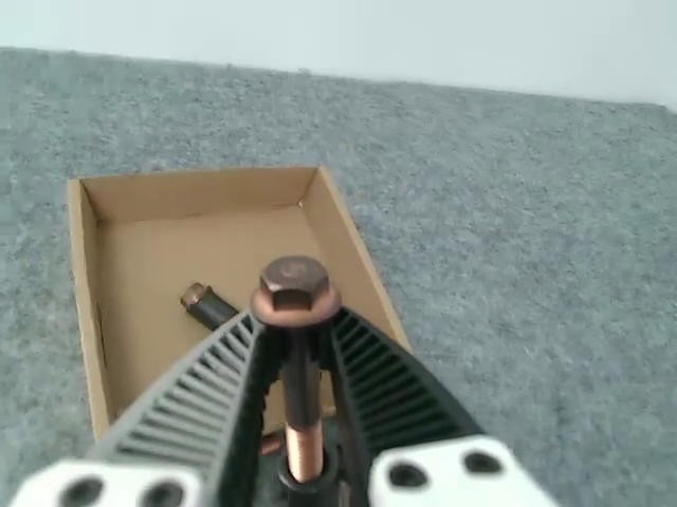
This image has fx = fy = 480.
If I'm looking through this camera, how far away is the point at (213, 115)?
A: 0.640m
B: 0.118m
C: 0.207m
D: 0.364m
D

For this photo, is the point at (325, 184) or the point at (361, 163) closer to the camera?
A: the point at (325, 184)
B: the point at (361, 163)
A

I need the actual distance from the point at (325, 184) to the point at (213, 115), not the on-screen one.
A: 0.124m
B: 0.057m
A

Next: the point at (406, 130) or the point at (167, 250), which is closer to the camera?
A: the point at (167, 250)
B: the point at (406, 130)
A

What's the range from the camera to the point at (139, 348)?
A: 0.242m
B: 0.111m
C: 0.526m
A

